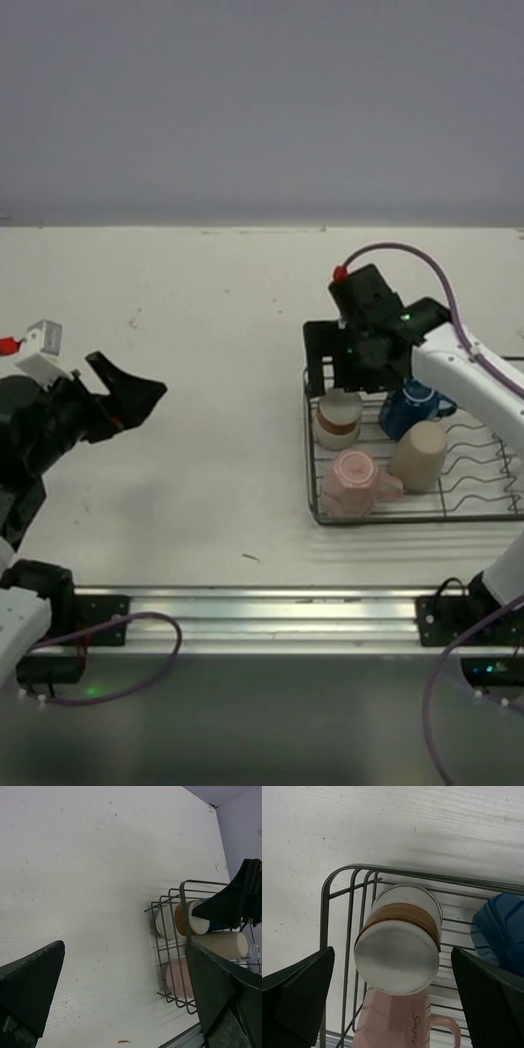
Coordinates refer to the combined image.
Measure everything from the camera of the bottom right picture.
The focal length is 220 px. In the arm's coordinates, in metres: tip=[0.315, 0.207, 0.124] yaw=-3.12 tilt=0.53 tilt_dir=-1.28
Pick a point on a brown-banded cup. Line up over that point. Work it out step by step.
Brown-banded cup: at (399, 944)
Spot straight below the gripper: (391, 945)
Offset right in the image ≈ 0.006 m
Offset up in the image ≈ 0.002 m
Image right, in the arm's axes = (cos(yaw), sin(yaw)) = (cos(-3.12), sin(-3.12)) = (-1.000, -0.022)
Image up, in the arm's axes = (-sin(yaw), cos(yaw)) = (0.022, -1.000)
Move = offset right × image right + offset up × image up = 0.006 × (-1.000, -0.022) + 0.002 × (0.022, -1.000) = (-0.006, -0.002) m
Goal = tip + move = (0.315, 0.207) + (-0.006, -0.002) = (0.309, 0.205) m
Length of the move = √((-0.006)² + (-0.002)²) = 0.006 m
Lined up to begin with (within 0.02 m)? 0.006 < 0.02, so yes
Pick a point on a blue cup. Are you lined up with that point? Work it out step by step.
Blue cup: at (520, 933)
Spot straight below the gripper: (391, 945)
Offset right in the image ≈ 0.090 m
Offset up in the image ≈ 0.007 m
Image right, in the arm's axes = (cos(yaw), sin(yaw)) = (cos(-3.12), sin(-3.12)) = (-1.000, -0.022)
Image up, in the arm's axes = (-sin(yaw), cos(yaw)) = (0.022, -1.000)
Move = offset right × image right + offset up × image up = 0.090 × (-1.000, -0.022) + 0.007 × (0.022, -1.000) = (-0.090, -0.009) m
Goal = tip + move = (0.315, 0.207) + (-0.090, -0.009) = (0.225, 0.198) m
Length of the move = √((-0.090)² + (-0.009)²) = 0.090 m
Lined up (within 0.02 m)? 0.090 ≥ 0.02, so no
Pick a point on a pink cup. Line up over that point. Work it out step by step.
Pink cup: at (394, 1021)
Spot straight below the gripper: (391, 945)
Offset right in the image ≈ -0.001 m
Offset up in the image ≈ -0.090 m
Image right, in the arm's axes = (cos(yaw), sin(yaw)) = (cos(-3.12), sin(-3.12)) = (-1.000, -0.022)
Image up, in the arm's axes = (-sin(yaw), cos(yaw)) = (0.022, -1.000)
Move = offset right × image right + offset up × image up = -0.001 × (-1.000, -0.022) + (-0.090) × (0.022, -1.000) = (-0.001, 0.090) m
Goal = tip + move = (0.315, 0.207) + (-0.001, 0.090) = (0.314, 0.297) m
Length of the move = √((-0.001)² + 0.090²) = 0.090 m
Lined up to begin with (within 0.02 m)? 0.090 ≥ 0.02, so no
